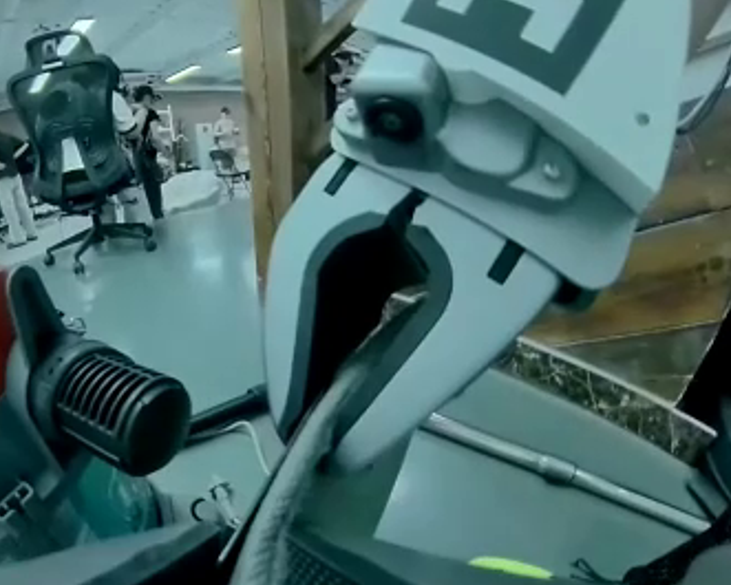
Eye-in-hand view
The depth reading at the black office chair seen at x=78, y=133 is 116.8 centimeters.
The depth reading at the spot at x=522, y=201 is 10.5 centimeters.
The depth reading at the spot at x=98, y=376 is 11.3 centimeters.
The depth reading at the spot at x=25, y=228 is 289.9 centimeters.
